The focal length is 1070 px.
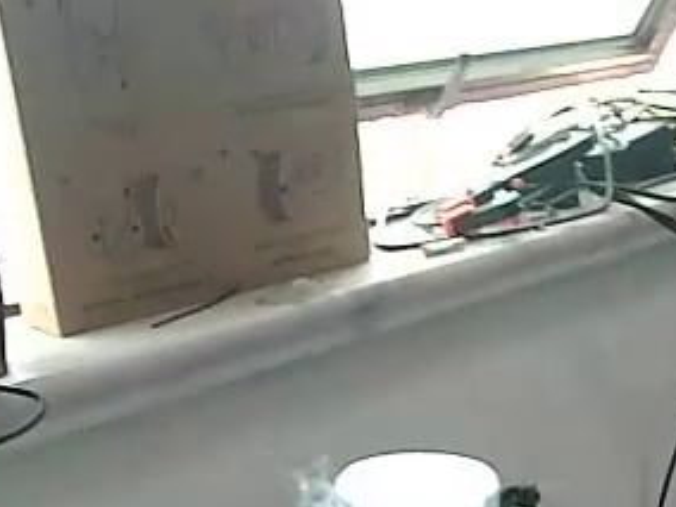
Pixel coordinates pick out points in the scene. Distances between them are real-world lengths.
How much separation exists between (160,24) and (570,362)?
0.321m

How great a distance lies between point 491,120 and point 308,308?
865 millimetres

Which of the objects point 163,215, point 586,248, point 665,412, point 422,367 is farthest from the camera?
point 665,412

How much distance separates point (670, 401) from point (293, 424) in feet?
1.030

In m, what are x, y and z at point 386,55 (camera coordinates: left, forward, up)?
(-0.056, 1.239, 0.220)

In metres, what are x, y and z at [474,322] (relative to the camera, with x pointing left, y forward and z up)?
(-0.081, 0.629, -0.040)

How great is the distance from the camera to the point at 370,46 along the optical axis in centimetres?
122.4

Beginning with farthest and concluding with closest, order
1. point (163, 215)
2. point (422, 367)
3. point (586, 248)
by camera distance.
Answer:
point (586, 248) > point (422, 367) > point (163, 215)

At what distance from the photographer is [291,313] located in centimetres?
52.9

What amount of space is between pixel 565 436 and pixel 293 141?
0.845ft

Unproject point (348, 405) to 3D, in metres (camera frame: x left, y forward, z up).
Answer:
(-0.006, 0.578, -0.082)

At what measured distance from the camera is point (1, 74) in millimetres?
525

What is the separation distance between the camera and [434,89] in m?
1.280

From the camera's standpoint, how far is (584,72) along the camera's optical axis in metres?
1.440

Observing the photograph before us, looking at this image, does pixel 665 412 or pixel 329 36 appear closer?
pixel 329 36

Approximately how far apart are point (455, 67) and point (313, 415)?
0.810 meters

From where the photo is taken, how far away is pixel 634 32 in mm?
1490

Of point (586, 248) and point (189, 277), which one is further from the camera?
point (586, 248)

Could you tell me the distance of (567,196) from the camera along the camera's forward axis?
27.66 inches

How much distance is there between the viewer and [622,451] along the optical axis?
70.9 cm

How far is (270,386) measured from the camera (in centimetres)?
54.9

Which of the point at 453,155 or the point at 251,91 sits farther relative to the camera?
the point at 453,155

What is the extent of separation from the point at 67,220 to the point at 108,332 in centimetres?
5.7
